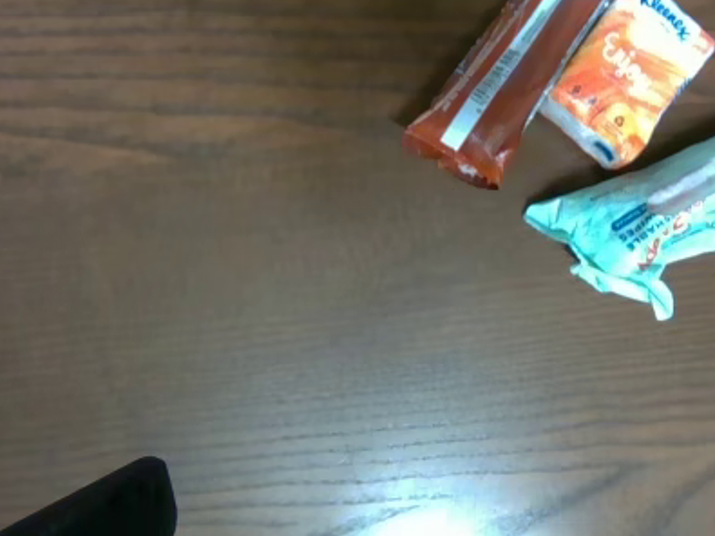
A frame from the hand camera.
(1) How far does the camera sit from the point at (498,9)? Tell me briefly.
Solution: 28.8 cm.
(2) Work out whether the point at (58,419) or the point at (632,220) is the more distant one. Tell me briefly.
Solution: It's the point at (58,419).
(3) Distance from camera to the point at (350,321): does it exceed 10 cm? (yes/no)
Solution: yes
